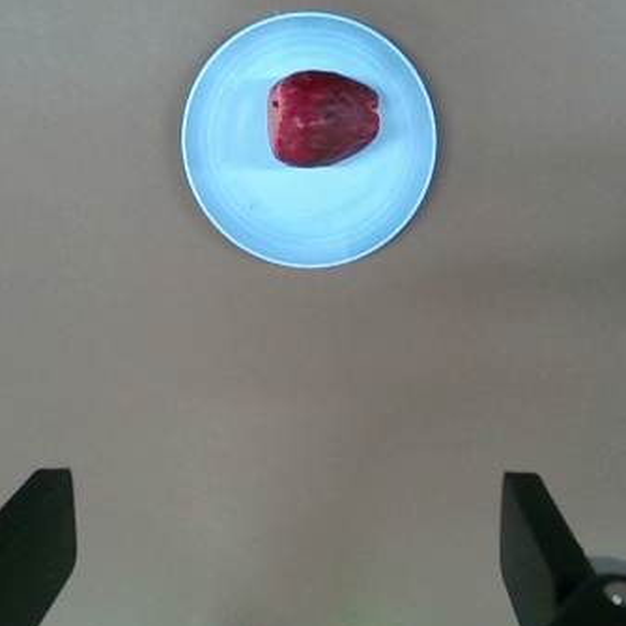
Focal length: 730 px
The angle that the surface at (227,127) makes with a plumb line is 77°.
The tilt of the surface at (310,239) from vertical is 68°.
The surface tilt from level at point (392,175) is 16°.
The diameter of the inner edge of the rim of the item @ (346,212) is 18.6 centimeters.
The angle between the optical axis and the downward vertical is 18°.
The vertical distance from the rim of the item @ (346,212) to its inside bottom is 1.6 centimeters.
